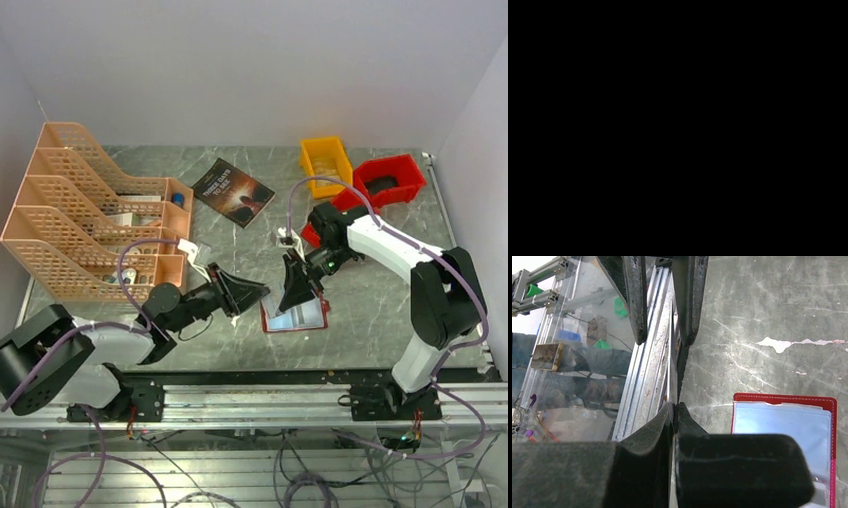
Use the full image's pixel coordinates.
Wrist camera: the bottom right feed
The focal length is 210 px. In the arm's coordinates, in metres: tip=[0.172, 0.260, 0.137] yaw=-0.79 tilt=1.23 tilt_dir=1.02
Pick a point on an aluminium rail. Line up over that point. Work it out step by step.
Aluminium rail: at (644, 388)
Spot straight below the gripper: (735, 417)
Gap right in the image: about -0.159 m
Gap up in the image: about 0.057 m
Image right, in the arm's axes = (cos(yaw), sin(yaw)) = (cos(-0.79), sin(-0.79)) = (0.704, -0.710)
Image up, in the arm's axes = (-sin(yaw), cos(yaw)) = (0.710, 0.704)
Move = gap right * image right + gap up * image up = -0.159 * (0.704, -0.710) + 0.057 * (0.710, 0.704) = (-0.071, 0.153) m
Goal = tip + move = (0.172, 0.260) + (-0.071, 0.153) = (0.101, 0.413) m
Distance to move = sqrt((-0.071)^2 + 0.153^2) = 0.169 m
Lined up before moving (within 0.02 m)? 0.169 >= 0.02, so no
